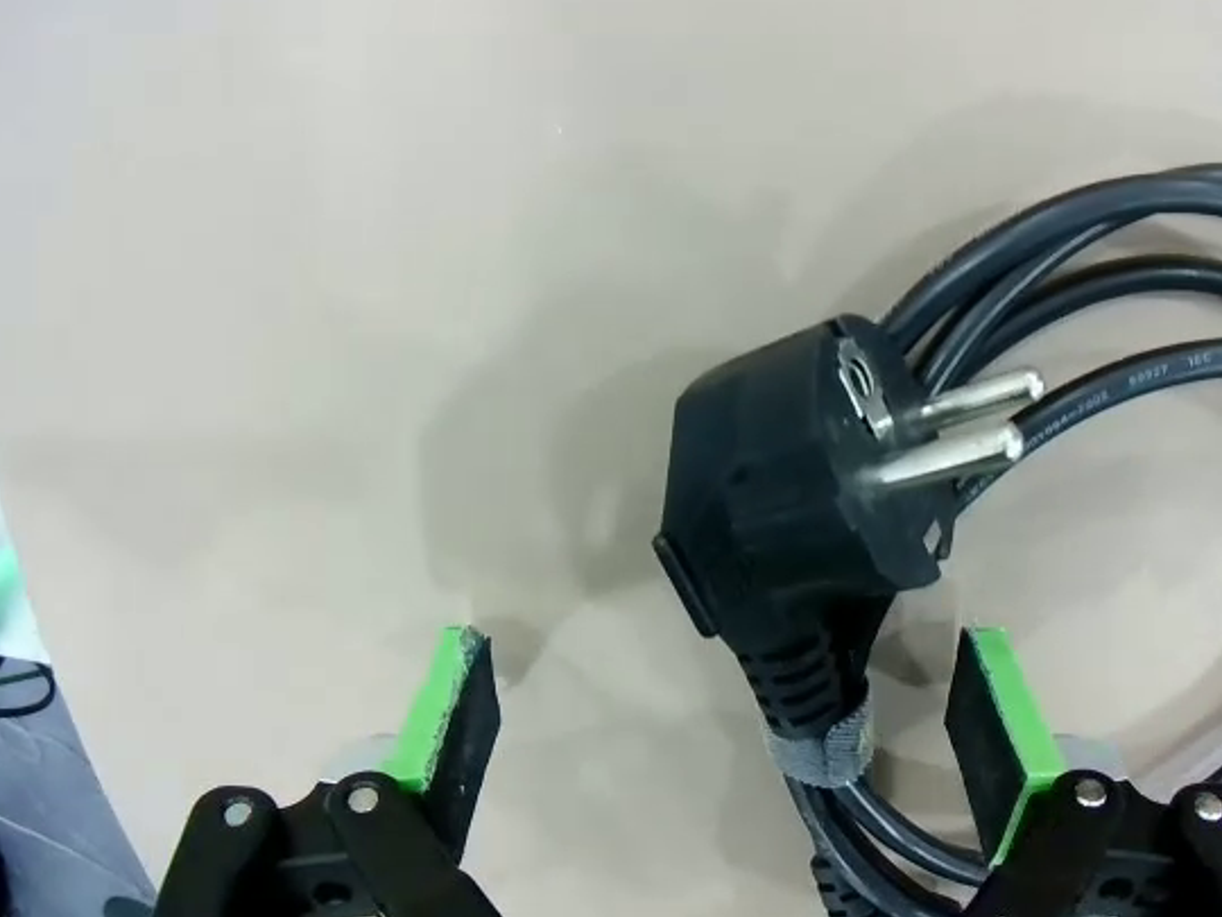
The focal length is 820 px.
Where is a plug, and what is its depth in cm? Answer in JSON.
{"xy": [815, 465], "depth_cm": 9.7}
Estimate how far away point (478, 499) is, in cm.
14.5
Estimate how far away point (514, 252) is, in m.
0.13
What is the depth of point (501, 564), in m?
0.15
